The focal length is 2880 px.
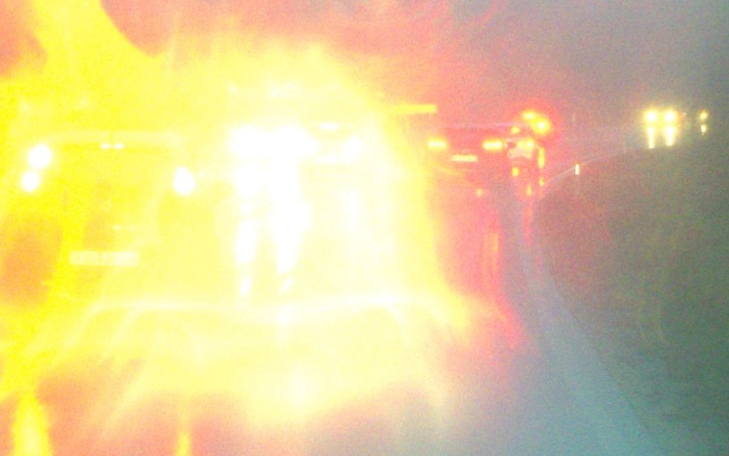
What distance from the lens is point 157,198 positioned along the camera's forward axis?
20972 millimetres

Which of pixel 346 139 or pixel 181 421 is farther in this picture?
pixel 346 139

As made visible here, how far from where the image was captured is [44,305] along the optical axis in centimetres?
2092

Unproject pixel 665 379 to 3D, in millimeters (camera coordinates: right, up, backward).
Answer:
(1895, -950, -18205)

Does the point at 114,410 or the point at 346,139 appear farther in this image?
the point at 346,139

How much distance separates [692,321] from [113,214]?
4.73 meters

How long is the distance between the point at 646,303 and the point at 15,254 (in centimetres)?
651

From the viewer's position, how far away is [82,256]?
21.0 metres

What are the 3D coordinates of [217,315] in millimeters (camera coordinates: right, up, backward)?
(-1080, -639, -21147)

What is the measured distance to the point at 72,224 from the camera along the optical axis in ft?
68.9

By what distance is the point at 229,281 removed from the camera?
2111cm

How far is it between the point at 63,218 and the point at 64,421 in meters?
1.47

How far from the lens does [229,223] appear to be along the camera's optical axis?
21023 millimetres

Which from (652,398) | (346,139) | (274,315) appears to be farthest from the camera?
(346,139)

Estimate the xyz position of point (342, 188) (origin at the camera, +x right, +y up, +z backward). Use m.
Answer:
(-0.55, 1.00, -72.43)

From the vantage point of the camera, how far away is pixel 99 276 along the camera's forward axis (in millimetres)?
20948

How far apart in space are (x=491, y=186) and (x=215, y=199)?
36.4 m

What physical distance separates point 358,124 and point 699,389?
180 ft

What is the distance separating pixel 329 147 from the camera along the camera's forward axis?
237 feet

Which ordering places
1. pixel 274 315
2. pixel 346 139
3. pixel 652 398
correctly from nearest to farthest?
pixel 652 398 < pixel 274 315 < pixel 346 139

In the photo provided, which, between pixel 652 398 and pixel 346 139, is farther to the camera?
pixel 346 139

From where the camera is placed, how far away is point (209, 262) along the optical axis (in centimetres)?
2104

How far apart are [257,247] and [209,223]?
397 mm
